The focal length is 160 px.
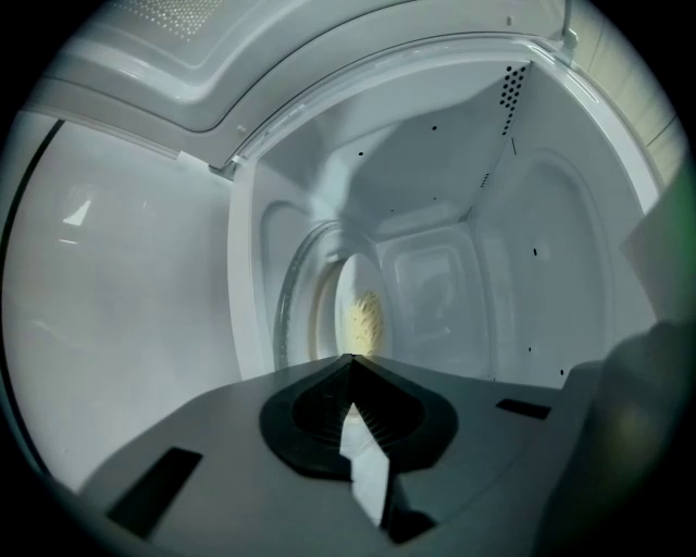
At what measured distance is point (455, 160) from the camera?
112mm

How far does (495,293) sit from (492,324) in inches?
2.12

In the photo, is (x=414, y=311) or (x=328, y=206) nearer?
(x=328, y=206)

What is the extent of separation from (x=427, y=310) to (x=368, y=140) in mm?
267

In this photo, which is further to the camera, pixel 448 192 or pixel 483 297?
pixel 483 297

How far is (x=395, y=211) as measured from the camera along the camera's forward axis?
22.0 centimetres

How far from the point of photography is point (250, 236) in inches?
3.17

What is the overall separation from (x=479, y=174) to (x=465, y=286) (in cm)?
18.0

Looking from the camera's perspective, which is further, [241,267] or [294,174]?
[294,174]

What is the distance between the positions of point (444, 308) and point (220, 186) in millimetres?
338

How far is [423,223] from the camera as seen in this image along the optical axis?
24.7 cm

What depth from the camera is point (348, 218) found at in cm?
19.3

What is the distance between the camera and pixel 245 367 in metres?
0.08

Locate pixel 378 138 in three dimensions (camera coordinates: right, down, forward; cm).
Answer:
(2.0, -9.3, 9.1)

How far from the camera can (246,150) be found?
0.08m

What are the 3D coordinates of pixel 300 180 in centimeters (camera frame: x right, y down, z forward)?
(-3.6, -7.3, 11.1)

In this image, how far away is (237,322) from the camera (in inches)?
3.17
